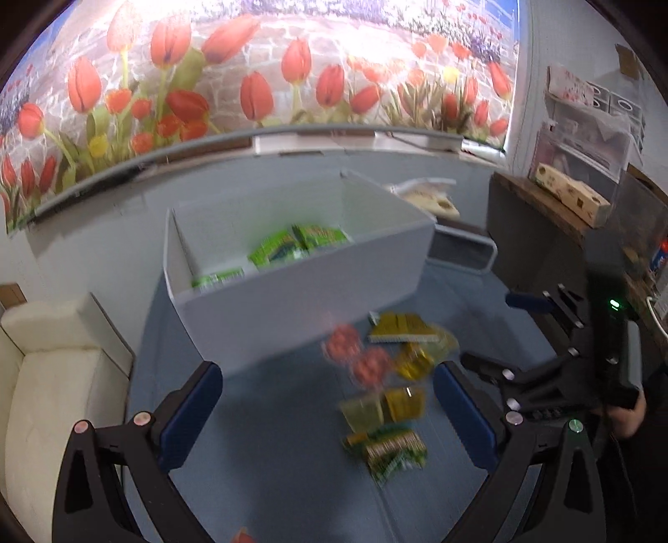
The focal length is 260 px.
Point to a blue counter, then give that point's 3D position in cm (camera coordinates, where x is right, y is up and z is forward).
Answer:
(272, 480), at (-5.0, -16.7, 17.5)

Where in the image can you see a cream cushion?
(50, 376)

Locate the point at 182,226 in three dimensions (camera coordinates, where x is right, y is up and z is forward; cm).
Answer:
(-21.1, 9.0, 31.9)

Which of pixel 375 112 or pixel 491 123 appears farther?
pixel 491 123

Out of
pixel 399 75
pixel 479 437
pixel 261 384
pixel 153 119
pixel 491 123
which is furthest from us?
pixel 491 123

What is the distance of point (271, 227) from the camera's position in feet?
1.308

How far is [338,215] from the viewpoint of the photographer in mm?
454

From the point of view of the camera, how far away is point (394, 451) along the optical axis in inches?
6.79

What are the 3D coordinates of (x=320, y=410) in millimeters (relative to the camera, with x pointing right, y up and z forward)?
(-9, -118, 230)

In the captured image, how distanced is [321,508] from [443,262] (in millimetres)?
390

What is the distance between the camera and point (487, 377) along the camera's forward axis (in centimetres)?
15.8

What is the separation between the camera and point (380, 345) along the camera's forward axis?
0.949 feet

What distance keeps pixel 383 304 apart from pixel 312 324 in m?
0.105

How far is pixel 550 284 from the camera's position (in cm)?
96.4

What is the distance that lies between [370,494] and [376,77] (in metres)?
0.656

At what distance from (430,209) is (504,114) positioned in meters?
0.545

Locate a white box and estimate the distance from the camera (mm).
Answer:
(301, 292), 232 mm

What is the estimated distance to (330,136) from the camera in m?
0.612

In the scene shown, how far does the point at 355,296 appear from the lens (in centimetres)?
28.1

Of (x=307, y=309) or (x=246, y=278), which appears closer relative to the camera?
(x=246, y=278)
